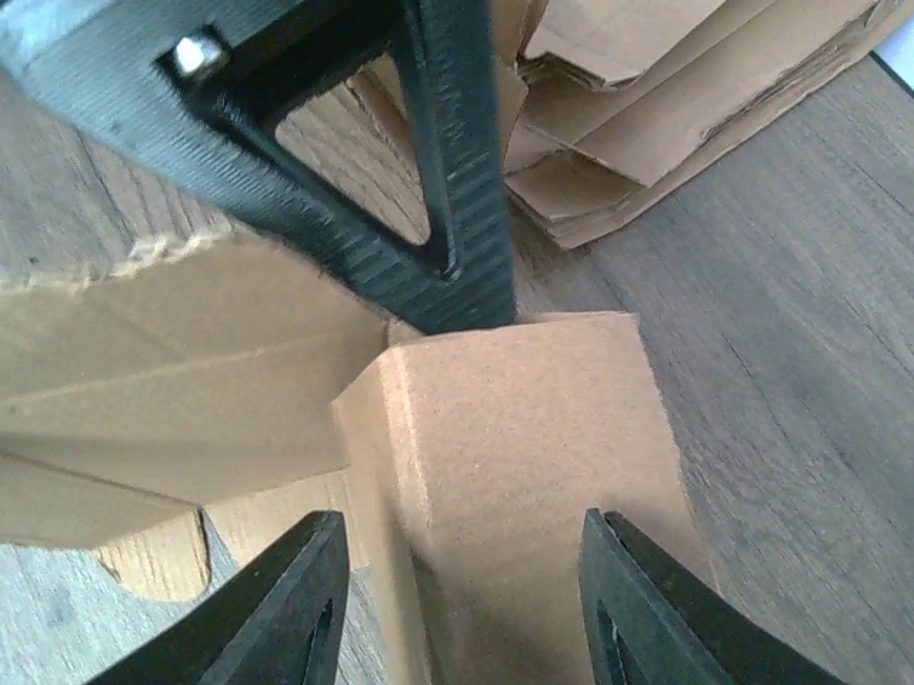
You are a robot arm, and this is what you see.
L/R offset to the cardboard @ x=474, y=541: 0.002 meters right
